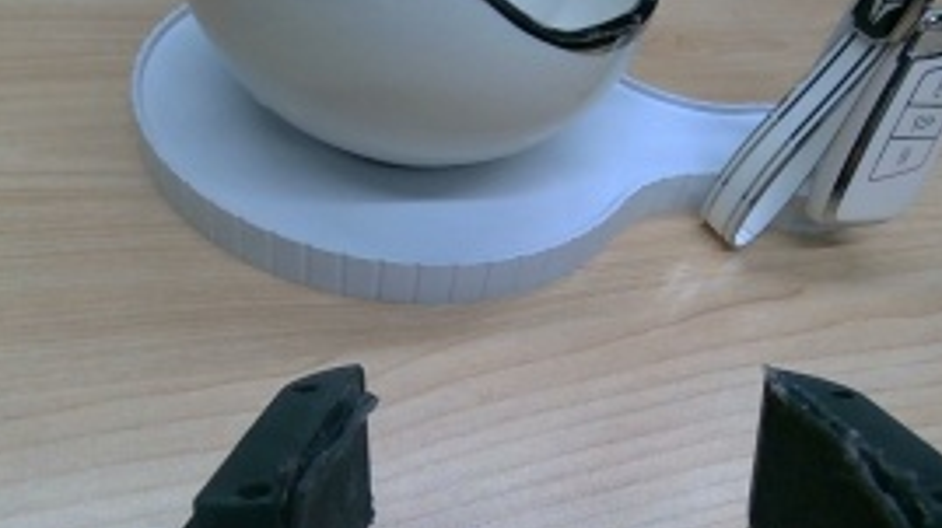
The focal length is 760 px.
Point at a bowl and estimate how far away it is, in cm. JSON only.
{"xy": [414, 50], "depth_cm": 17.4}
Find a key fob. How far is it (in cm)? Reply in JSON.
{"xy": [905, 120], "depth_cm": 23.2}
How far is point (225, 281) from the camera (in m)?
0.21
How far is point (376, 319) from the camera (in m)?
0.21
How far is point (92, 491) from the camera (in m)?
0.17
